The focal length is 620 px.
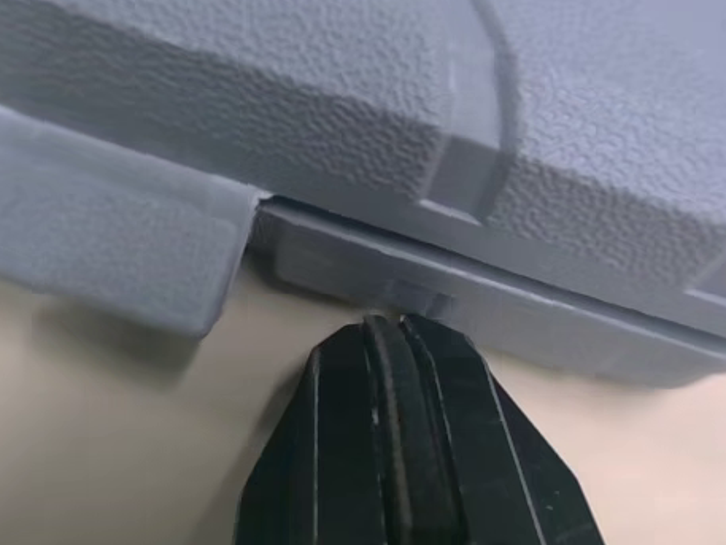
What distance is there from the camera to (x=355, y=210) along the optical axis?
7.7 centimetres

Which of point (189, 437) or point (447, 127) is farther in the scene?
point (189, 437)

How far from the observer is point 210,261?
0.08m

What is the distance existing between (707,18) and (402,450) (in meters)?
0.07

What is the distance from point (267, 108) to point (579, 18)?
3.9 cm

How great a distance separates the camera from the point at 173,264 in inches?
2.95

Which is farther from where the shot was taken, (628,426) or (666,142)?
(628,426)

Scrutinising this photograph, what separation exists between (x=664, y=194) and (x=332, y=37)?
1.53 inches

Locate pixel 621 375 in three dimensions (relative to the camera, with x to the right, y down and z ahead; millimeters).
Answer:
(41, 16, 100)

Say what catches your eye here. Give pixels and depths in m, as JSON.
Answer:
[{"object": "protruding latch", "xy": [88, 221], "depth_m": 0.073}]

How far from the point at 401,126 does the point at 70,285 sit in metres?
0.04

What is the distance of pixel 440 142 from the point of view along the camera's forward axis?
65mm

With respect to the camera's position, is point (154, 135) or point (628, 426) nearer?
point (154, 135)

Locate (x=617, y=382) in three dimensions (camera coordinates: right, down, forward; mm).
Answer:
(43, 18, 106)

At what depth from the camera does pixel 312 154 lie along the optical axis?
0.228 ft

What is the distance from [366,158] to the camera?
6.9cm

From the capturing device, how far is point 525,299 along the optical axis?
0.278 feet

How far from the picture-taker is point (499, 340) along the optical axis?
0.311 ft
